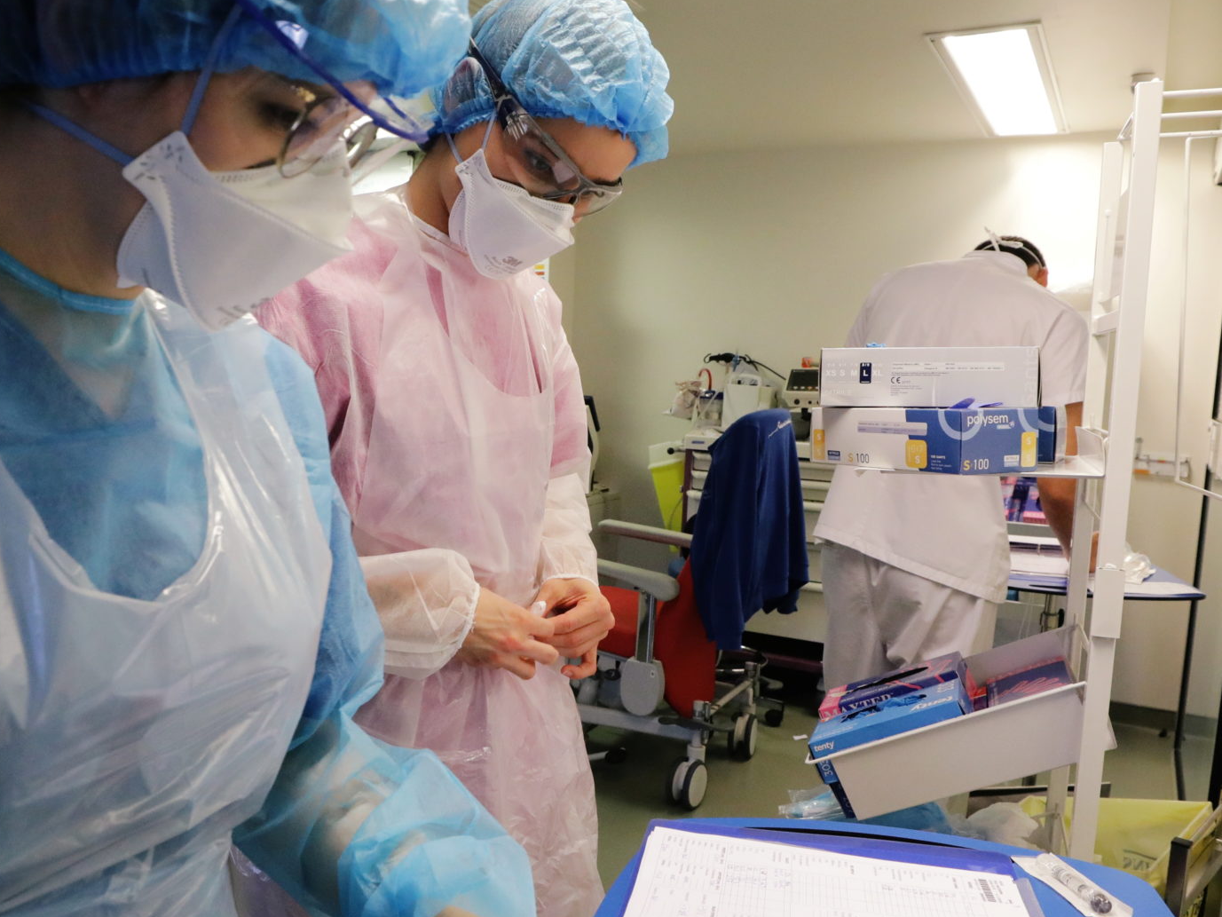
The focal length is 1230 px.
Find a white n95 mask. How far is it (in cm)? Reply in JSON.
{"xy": [228, 229], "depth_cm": 69.9}
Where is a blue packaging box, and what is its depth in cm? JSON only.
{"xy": [939, 438], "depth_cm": 142.0}
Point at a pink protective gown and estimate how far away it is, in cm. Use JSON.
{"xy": [518, 746], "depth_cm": 110.8}
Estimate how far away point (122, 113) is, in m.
0.68
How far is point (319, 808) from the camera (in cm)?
80.6
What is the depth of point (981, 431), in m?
1.41
